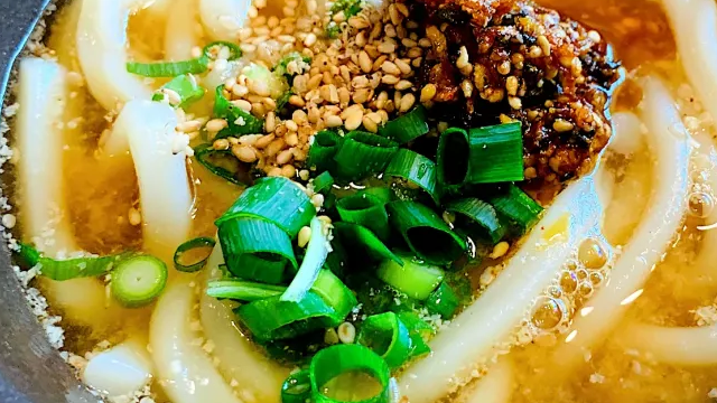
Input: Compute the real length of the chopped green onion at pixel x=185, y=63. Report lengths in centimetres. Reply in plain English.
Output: Taking its longest dimension, the chopped green onion at pixel x=185, y=63 measures about 2.1 centimeters.
